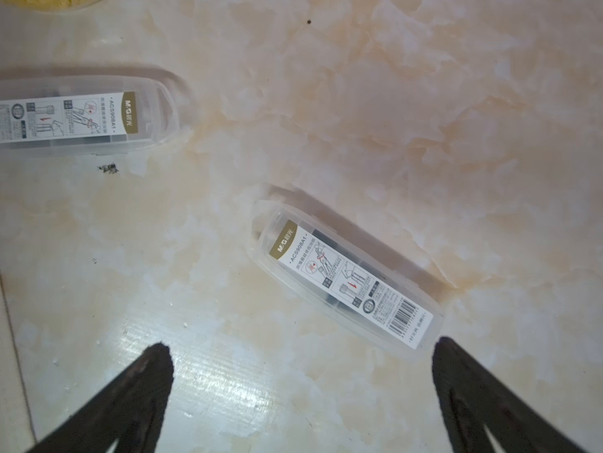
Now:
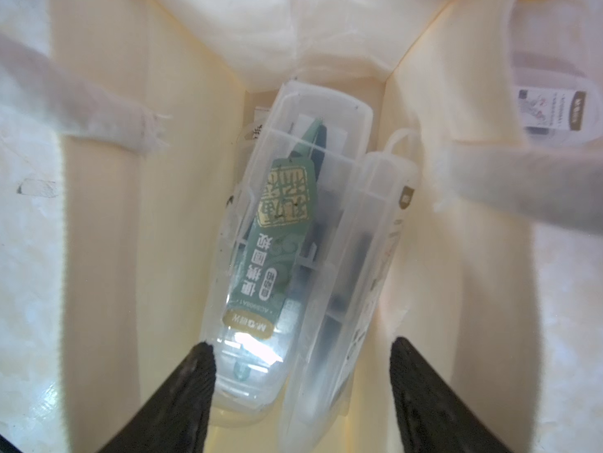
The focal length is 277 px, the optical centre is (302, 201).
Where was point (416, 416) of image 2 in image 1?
on the gripper
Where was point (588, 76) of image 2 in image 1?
[175, 61]
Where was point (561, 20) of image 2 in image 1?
[131, 14]
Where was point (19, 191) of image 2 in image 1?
out of view
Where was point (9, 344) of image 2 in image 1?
out of view
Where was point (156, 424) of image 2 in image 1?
on the gripper
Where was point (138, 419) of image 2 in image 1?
on the gripper
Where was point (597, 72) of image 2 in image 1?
[182, 55]
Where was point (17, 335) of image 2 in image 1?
out of view
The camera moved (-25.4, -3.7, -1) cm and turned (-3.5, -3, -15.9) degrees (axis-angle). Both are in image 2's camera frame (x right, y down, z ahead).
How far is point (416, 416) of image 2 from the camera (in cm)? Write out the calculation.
In image 1: it moves with the camera, so can't triangulate
Estimated depth: about 8.1 cm
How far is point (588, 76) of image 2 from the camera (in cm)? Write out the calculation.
In image 1: (175, 61)
Lens distortion: small, but non-square pixels can throw off triangulation
Estimated depth: about 19.8 cm
